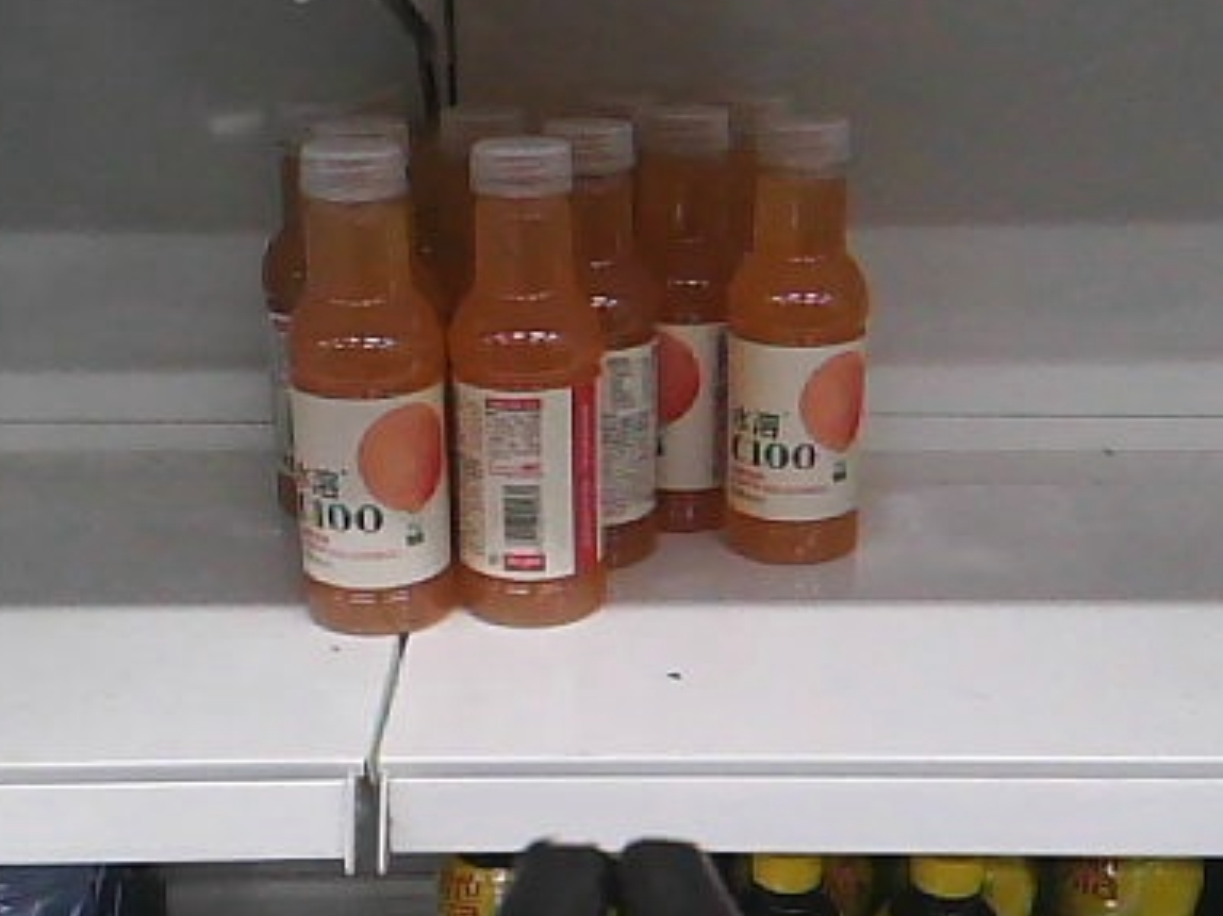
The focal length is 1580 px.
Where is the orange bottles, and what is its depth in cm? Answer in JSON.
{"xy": [528, 390], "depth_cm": 62.5}
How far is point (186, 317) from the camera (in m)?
0.850
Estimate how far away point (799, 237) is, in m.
0.685
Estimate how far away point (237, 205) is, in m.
0.830
